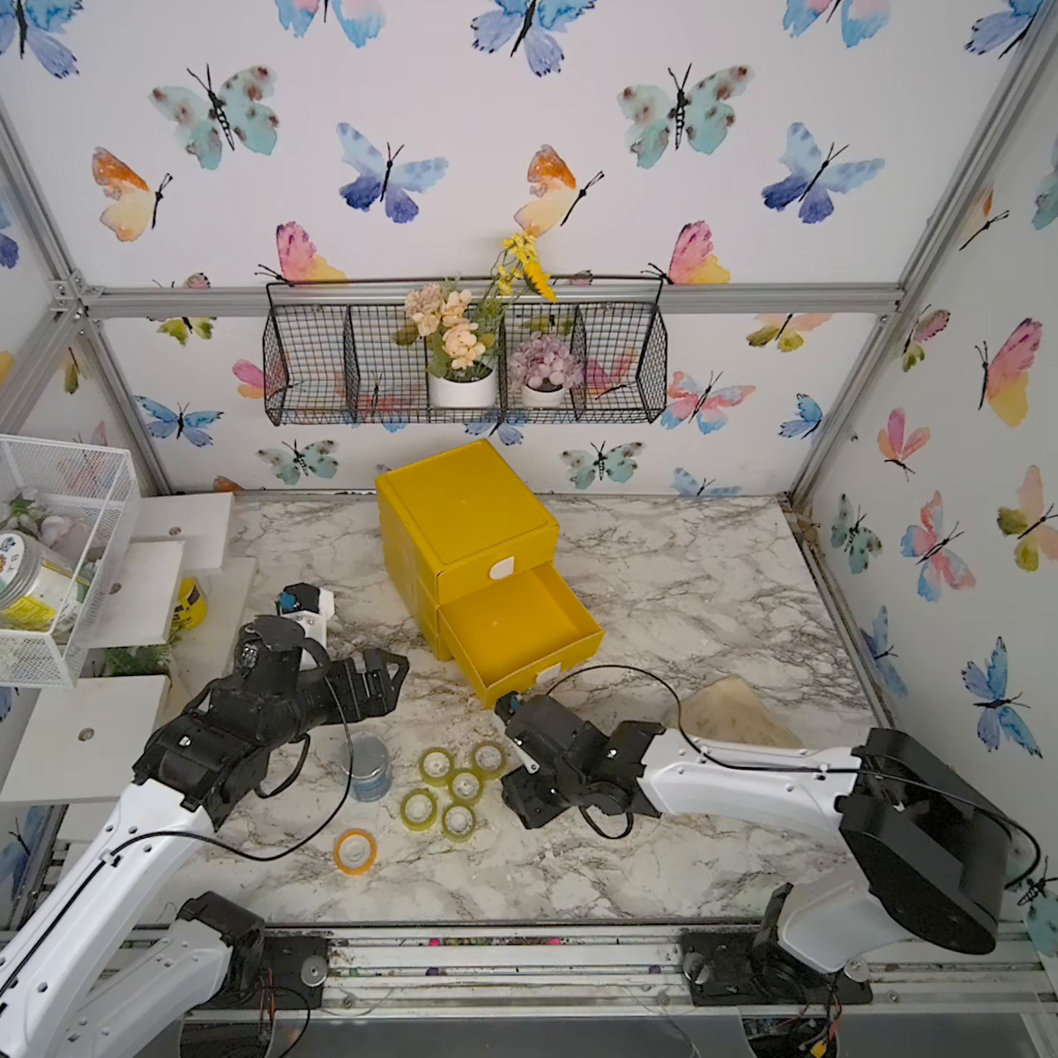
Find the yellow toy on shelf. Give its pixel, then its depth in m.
(192, 608), 1.002 m
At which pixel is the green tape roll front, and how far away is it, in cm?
(458, 820), 86.4 cm
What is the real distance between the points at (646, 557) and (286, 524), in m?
0.642
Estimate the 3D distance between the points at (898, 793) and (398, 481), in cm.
67.7
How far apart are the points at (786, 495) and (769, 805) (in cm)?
91.3
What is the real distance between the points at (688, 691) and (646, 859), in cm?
25.7
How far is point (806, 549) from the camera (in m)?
1.190
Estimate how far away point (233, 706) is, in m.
0.562
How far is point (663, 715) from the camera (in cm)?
95.9
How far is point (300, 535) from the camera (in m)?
1.184
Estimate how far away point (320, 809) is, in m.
0.878
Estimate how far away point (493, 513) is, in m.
0.909
